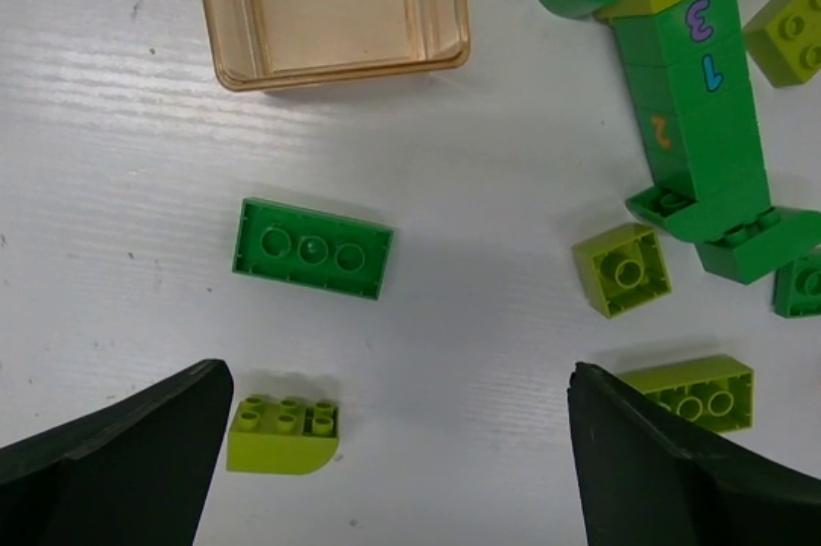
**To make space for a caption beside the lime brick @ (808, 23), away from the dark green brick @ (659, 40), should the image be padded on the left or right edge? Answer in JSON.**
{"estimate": "right"}

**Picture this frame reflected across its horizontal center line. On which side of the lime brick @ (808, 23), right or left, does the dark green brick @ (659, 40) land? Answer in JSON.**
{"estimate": "left"}

